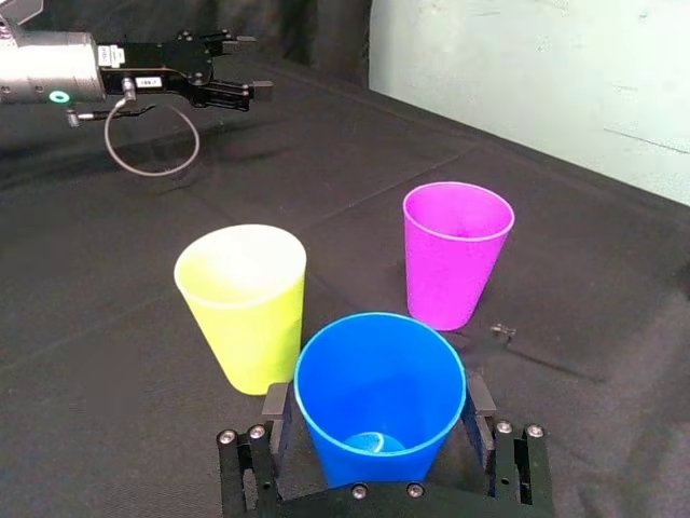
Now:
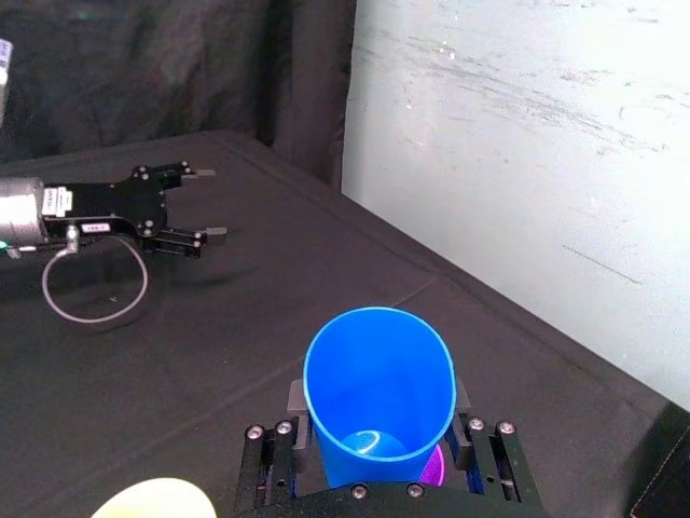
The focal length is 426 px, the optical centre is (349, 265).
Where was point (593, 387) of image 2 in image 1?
[647, 215]
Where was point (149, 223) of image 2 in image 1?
[198, 75]
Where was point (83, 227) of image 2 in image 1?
[137, 81]
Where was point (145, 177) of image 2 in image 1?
[188, 39]
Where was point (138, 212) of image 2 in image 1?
[187, 65]
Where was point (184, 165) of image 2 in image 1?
[225, 32]
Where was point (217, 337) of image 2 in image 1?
[269, 192]
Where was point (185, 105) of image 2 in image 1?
[211, 23]
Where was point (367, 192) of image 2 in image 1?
hidden
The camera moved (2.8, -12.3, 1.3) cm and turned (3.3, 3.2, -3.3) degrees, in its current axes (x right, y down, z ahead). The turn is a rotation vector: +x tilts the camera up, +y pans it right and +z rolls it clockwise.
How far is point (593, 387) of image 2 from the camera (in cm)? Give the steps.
In image 1: (647, 215)
Lens distortion: small
Corrected for the turn = (647, 215) rotated by (-3.3, -3.2, 3.3) degrees = (613, 257)
Shift in y = 257 - 387 = -130 px
Pixels from centre = 257 - 265 = -8 px
Depth = (focal length * move down - pixels from centre * move ahead) / shift = (426 * (-12.3) - (-8) * 1.3) / (-130) = (-5239.8 - (-10.4)) / (-130) = -5229.4 / (-130) = 40.2 cm
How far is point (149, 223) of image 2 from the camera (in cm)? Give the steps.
In image 1: (198, 75)
Lens distortion: small
Corrected for the turn = (198, 75) rotated by (-3.3, -3.2, 3.3) degrees = (185, 91)
Shift in y = 91 - 223 = -132 px
Pixels from centre = 91 - 265 = -174 px
Depth = (focal length * move down - pixels from centre * move ahead) / shift = (426 * (-12.3) - (-174) * 1.3) / (-132) = (-5239.8 - (-226.2)) / (-132) = -5013.6 / (-132) = 38.0 cm
